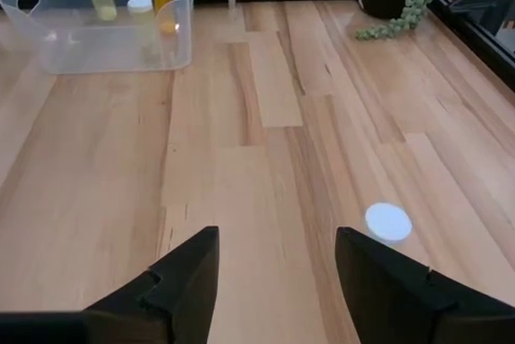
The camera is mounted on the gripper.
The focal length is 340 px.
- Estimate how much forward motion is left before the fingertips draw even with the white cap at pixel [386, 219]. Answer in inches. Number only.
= 3.2
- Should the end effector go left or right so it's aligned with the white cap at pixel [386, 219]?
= right
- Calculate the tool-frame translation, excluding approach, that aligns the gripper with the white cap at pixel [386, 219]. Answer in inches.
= right: 2.7, then down: 1.4
